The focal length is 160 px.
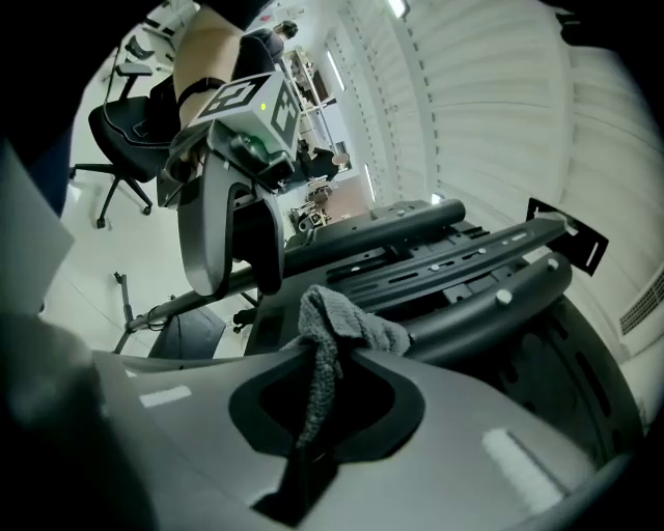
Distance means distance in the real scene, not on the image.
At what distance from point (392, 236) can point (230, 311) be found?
1627 millimetres

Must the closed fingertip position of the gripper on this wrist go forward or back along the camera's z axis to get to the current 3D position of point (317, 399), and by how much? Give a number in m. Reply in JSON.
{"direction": "back", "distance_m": 0.022}

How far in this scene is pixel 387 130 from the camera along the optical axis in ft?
8.606

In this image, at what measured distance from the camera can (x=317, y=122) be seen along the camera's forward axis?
142.00 inches

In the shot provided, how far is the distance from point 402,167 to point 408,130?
896 mm

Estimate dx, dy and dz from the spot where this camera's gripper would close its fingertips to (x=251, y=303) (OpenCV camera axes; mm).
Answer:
(-871, 361, 1456)

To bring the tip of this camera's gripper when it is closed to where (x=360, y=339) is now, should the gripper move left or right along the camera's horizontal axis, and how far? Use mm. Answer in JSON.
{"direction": "right", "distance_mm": 25}

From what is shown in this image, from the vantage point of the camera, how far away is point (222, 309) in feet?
4.149

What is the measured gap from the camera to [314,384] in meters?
0.088

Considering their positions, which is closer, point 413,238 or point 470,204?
point 413,238

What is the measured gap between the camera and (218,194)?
0.087 metres

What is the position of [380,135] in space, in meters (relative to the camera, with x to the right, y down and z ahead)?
(1.037, -2.836, 2.760)

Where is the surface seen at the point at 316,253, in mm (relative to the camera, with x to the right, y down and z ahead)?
(-28, -21, 280)

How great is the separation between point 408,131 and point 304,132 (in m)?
3.172

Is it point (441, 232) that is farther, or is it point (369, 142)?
point (369, 142)

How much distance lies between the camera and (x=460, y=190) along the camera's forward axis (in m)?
1.600

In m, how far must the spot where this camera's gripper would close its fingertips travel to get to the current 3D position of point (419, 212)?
0.271

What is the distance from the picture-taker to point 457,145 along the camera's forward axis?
51.11 inches

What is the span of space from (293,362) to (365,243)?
9.01 inches

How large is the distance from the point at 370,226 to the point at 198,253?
0.252 m

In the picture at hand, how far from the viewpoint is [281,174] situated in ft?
0.475

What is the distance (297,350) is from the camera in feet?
0.288

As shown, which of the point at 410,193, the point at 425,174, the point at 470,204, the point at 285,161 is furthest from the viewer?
the point at 410,193

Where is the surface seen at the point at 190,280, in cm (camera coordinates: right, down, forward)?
(-9.1, 1.0, 8.0)

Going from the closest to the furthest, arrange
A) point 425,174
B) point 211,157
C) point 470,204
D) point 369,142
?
point 211,157 → point 470,204 → point 425,174 → point 369,142

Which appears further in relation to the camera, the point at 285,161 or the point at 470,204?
the point at 470,204

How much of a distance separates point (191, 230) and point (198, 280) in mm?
31
